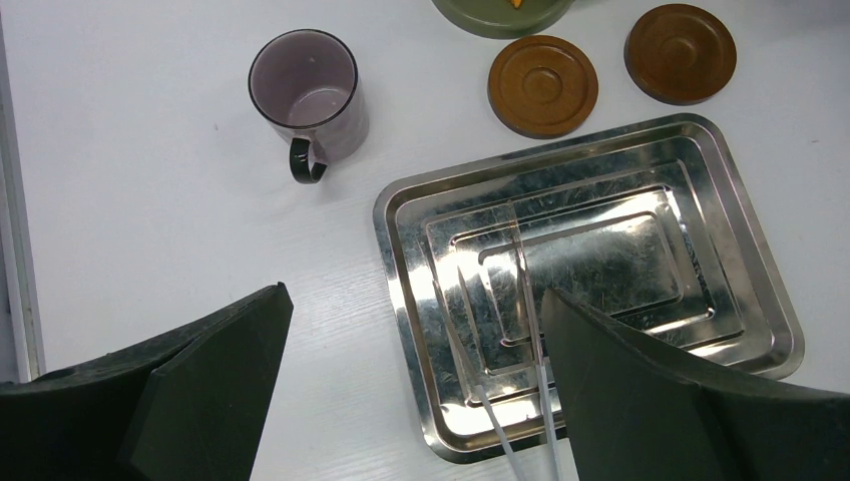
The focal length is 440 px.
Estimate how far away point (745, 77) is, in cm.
44.0
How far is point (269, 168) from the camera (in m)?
0.423
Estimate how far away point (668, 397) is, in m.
0.070
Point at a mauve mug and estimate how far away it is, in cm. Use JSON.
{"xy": [305, 90], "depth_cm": 41.3}
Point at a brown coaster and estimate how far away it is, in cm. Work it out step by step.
Position in the image: (541, 84)
Opposite edges: (488, 86), (597, 86)
Size in pixels = 597 − 488 = 109 px
Actual size ≈ 10.8 cm
Distance = focal length × actual size ÷ size in pixels = 440 × 10.8 ÷ 109 = 43.6 cm
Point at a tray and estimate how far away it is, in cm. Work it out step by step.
Position in the image: (626, 199)
Opposite edges: (399, 330), (764, 239)
Size in pixels = √((764 − 399)² + (330 − 239)²) = 376 px
Actual size ≈ 34.7 cm
Distance = focal length × actual size ÷ size in pixels = 440 × 34.7 ÷ 376 = 40.6 cm
